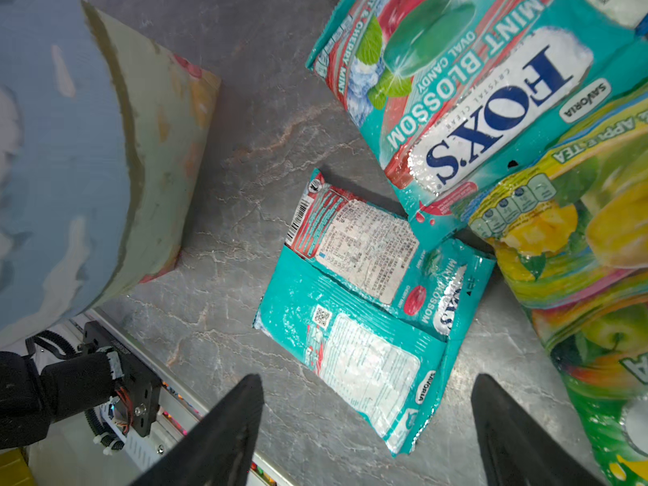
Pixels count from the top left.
**If the column index for the teal packet near (382, 358) were accidentally copied from the green packet near (617, 228), would it be too small or too large, with columns numbered left to right?**
Too large.

**Turn the picture a quarter turn clockwise: would the teal packet near (382, 358) be below or above the green packet near (617, 228)?**
Above.

**Does the green packet near (617, 228) fail to be nearer the lens than the teal packet near (382, 358)?**
No.

**If a photographer sorted just the teal packet near (382, 358) and the green packet near (617, 228) into near and far layers, would the green packet near (617, 228) go in the foreground or the background?**
The foreground.

